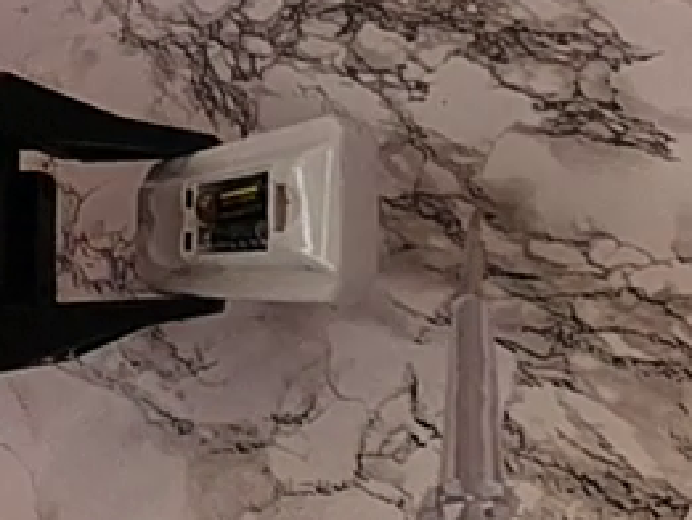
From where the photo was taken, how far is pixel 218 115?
46.5 centimetres

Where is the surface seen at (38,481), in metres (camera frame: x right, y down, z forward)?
(-0.137, 0.100, 0.385)

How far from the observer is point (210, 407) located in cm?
37.1

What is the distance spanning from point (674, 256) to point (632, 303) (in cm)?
2.5

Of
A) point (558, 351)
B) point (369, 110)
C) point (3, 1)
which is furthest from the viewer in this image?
point (3, 1)

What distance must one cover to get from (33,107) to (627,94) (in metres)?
0.239

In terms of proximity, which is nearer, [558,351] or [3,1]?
[558,351]

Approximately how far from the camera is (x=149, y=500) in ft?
1.178

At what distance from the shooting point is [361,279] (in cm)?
23.7

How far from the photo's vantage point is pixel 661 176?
344 millimetres

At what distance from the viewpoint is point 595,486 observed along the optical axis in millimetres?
293

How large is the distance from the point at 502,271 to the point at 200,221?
0.126m

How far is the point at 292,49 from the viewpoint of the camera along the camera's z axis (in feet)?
1.541

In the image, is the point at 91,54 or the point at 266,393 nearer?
the point at 266,393

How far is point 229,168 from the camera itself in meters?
0.269

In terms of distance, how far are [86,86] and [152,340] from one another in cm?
20.0

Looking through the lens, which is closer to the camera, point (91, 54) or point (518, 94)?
point (518, 94)

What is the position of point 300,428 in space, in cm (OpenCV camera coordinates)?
(-1.8, 6.5, 35.0)

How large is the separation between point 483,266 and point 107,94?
269mm

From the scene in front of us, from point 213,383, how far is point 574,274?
0.153 metres

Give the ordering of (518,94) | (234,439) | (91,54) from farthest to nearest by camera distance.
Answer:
1. (91,54)
2. (518,94)
3. (234,439)

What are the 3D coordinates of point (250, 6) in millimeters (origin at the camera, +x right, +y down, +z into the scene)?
(-56, -142, 505)

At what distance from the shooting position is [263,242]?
0.254m
